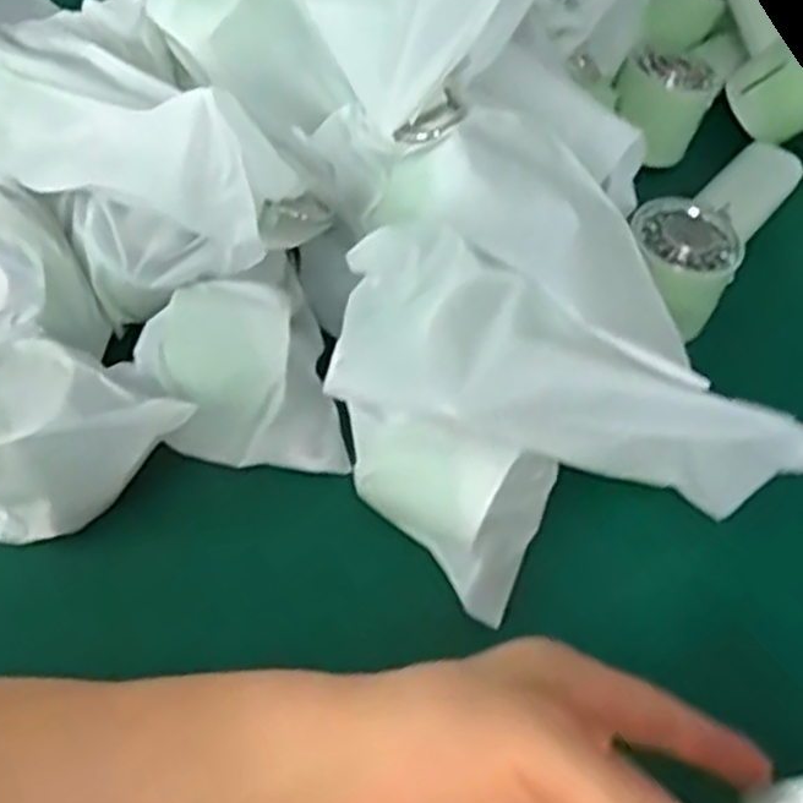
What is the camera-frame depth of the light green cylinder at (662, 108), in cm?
63.2
